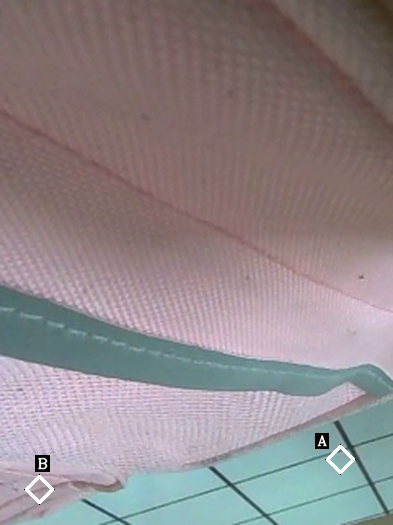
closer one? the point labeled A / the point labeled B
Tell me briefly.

The point labeled B, it seems.

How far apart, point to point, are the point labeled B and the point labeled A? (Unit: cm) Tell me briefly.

Around 30.8 centimeters, point to point.

